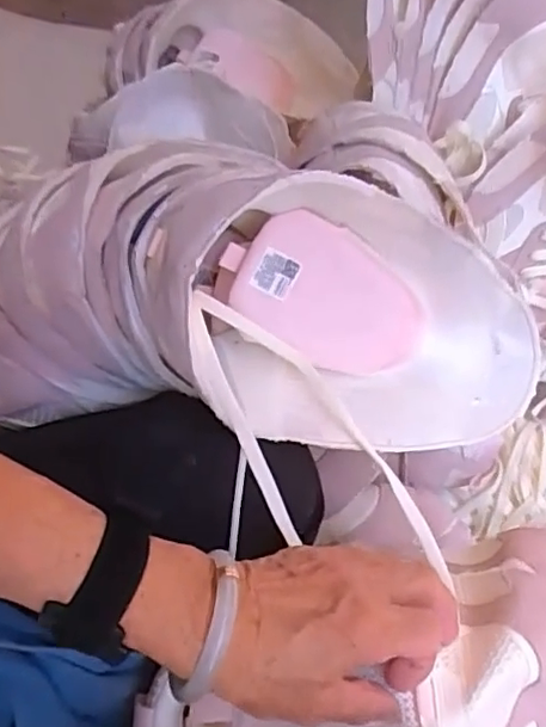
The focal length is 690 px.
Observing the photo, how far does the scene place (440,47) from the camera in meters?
0.55

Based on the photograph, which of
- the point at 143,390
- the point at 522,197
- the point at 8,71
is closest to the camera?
the point at 143,390

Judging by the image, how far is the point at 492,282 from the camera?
0.41 metres

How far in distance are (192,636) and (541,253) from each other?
0.41 meters

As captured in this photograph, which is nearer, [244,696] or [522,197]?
[244,696]

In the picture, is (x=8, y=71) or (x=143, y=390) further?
(x=8, y=71)

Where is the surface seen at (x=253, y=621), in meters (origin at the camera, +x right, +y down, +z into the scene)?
(-0.008, 0.112, 0.299)

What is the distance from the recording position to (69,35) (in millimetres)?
993

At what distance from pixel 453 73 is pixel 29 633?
49.1 centimetres

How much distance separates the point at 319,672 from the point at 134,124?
499mm

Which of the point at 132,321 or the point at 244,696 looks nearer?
the point at 244,696

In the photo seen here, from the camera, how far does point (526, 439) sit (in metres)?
0.63

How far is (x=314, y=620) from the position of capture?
0.30 m

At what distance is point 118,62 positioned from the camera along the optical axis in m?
0.69

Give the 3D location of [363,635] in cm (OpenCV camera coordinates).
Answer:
(3.9, 11.8, 30.0)

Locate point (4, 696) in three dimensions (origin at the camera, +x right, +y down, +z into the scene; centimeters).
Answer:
(-13.7, 17.0, 34.8)

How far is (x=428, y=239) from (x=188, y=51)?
1.667 ft

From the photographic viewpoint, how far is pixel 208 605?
296 millimetres

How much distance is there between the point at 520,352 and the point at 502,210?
6.64 inches

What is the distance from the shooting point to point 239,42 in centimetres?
75.6

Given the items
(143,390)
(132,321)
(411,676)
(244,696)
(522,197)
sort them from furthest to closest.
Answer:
1. (522,197)
2. (143,390)
3. (132,321)
4. (411,676)
5. (244,696)

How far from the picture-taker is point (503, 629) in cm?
35.1

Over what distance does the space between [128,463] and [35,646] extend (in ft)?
0.36
